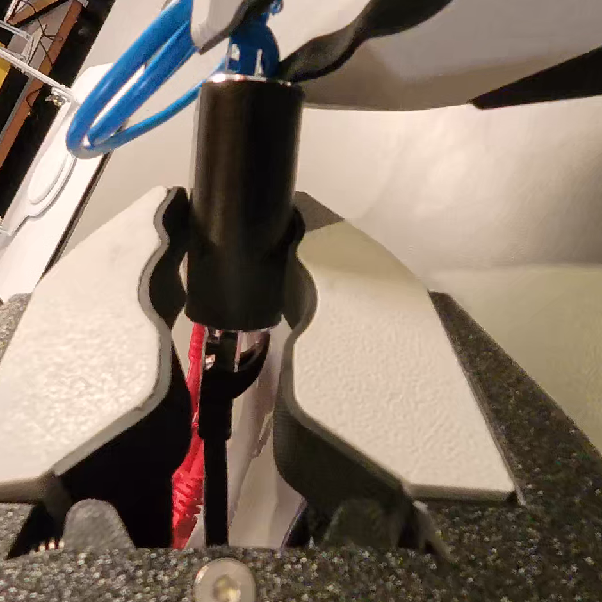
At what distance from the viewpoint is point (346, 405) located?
7.7 centimetres

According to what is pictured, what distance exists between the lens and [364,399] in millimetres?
78

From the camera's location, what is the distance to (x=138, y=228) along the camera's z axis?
0.105 meters

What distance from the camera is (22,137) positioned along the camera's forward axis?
1.438 m

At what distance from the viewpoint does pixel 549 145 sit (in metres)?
0.157

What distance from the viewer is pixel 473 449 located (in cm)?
7.4

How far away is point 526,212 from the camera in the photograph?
0.511 ft

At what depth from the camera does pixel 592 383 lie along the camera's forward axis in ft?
0.441
